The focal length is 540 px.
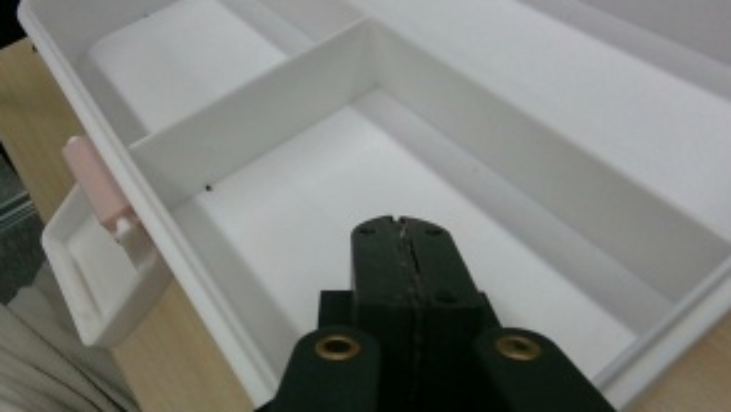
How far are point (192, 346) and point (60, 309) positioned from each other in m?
0.173

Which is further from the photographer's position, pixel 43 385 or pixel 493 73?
pixel 43 385

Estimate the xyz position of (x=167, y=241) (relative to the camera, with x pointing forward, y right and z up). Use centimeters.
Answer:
(8.6, -3.2, -0.6)

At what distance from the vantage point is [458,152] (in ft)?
0.479

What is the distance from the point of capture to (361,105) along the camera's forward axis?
6.36 inches

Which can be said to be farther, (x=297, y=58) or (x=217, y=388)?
(x=217, y=388)

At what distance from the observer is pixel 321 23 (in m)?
0.179

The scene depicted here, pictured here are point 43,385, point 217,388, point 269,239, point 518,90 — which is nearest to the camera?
point 269,239

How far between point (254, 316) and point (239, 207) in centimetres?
4.3

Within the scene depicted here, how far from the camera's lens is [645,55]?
0.162 meters

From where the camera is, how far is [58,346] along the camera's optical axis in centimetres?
33.0

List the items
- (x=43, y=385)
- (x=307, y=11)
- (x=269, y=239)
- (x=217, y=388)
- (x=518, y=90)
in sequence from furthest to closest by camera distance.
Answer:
(x=43, y=385)
(x=217, y=388)
(x=307, y=11)
(x=518, y=90)
(x=269, y=239)

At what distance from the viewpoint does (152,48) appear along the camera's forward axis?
200mm

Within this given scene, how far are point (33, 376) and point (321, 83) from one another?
270 millimetres

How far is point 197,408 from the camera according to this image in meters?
0.217

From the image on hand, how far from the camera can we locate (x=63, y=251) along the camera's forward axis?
13.7 cm

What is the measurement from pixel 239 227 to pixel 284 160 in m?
0.025

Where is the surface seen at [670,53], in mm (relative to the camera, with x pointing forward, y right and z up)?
(161, 89, 44)

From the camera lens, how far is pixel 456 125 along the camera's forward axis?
14.5 centimetres

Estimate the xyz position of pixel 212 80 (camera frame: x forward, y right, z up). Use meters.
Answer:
(0.182, -0.051, 0.042)

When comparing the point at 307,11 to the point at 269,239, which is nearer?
the point at 269,239

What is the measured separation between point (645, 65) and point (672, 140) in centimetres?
3.0

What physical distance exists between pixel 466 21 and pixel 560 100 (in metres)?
0.048
